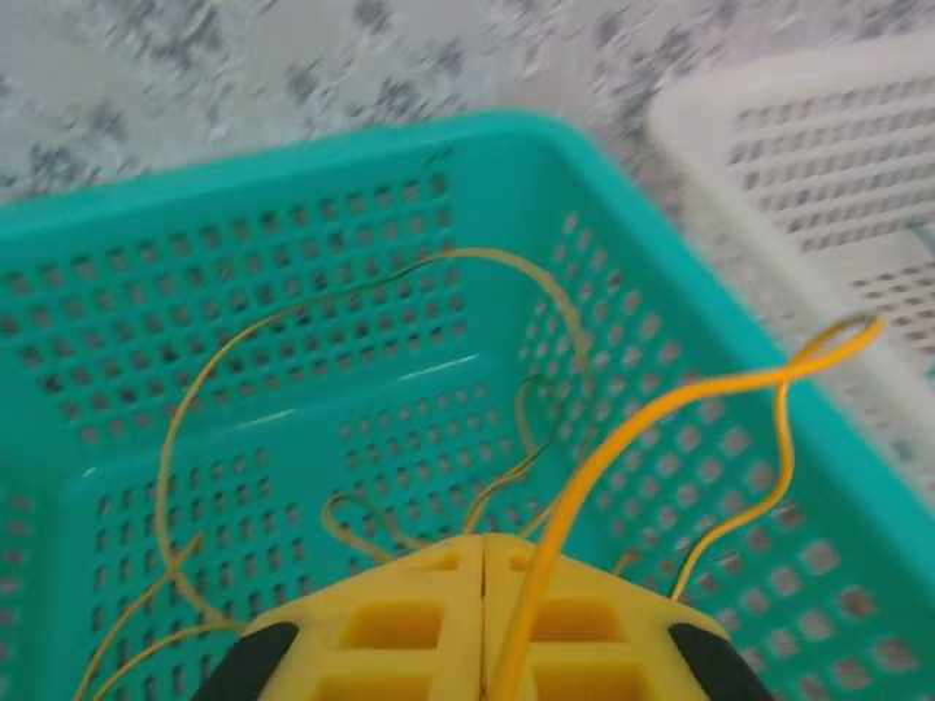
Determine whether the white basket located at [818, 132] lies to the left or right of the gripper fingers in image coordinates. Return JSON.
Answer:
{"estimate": "right"}
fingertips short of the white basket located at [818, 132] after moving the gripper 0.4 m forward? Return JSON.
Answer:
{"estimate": false}
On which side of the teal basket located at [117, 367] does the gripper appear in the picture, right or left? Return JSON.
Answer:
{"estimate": "right"}
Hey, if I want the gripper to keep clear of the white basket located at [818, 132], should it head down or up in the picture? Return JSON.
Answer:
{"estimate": "down"}
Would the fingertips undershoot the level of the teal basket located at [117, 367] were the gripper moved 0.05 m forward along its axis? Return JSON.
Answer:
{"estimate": true}
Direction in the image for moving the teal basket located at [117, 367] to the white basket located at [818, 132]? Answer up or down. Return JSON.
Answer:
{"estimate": "up"}
